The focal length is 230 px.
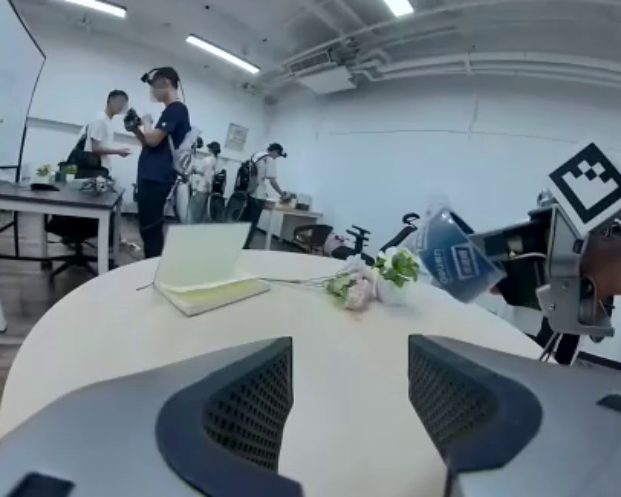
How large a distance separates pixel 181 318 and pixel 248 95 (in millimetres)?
5706

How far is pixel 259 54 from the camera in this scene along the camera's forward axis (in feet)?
11.31

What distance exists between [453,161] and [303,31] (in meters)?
3.04

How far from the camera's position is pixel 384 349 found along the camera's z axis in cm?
37.7

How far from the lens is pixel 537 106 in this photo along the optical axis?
1.56 m

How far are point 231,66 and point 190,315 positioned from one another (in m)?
5.15

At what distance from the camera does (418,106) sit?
2646 millimetres

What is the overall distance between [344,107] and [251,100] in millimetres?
2477

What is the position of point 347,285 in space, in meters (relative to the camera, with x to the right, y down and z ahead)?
(0.089, 0.090, 0.553)

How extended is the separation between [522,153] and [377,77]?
218.1cm

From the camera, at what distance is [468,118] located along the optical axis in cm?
217.3

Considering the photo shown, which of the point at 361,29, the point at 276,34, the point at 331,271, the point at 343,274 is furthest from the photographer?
the point at 276,34

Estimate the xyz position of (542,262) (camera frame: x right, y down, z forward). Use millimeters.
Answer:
(196, 16, 140)

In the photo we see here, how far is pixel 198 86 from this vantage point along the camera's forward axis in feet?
12.63

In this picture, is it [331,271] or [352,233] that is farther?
[352,233]

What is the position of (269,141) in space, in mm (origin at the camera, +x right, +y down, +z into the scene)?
(-1009, -2496, 5149)

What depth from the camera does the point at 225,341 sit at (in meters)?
0.34

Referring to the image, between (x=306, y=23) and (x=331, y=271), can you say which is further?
(x=306, y=23)

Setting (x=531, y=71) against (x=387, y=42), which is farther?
(x=387, y=42)

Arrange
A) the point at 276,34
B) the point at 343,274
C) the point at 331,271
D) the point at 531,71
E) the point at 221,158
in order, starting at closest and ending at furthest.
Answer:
the point at 343,274 → the point at 331,271 → the point at 531,71 → the point at 276,34 → the point at 221,158

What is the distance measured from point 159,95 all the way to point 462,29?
3.35 m

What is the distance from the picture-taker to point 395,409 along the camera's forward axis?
0.814 feet

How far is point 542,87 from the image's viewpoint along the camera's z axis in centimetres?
147.7
